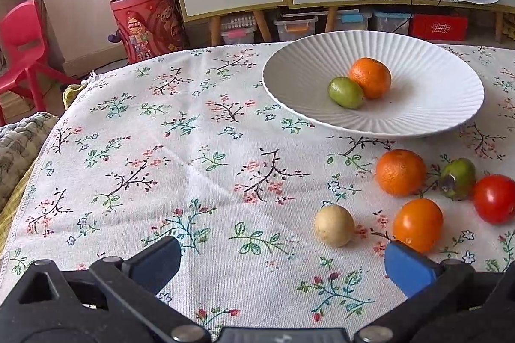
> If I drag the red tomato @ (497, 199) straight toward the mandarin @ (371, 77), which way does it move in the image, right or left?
Left.
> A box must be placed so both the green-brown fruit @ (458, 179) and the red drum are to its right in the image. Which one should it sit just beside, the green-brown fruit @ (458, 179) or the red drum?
The red drum.
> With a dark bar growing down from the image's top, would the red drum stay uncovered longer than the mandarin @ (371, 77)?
No.
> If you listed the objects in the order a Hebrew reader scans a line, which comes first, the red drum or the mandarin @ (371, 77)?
The mandarin.
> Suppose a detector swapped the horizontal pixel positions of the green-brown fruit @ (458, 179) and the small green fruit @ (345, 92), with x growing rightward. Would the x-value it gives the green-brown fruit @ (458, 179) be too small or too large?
Too small.
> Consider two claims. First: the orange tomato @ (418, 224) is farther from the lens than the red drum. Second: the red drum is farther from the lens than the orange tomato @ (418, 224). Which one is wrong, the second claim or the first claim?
The first claim.
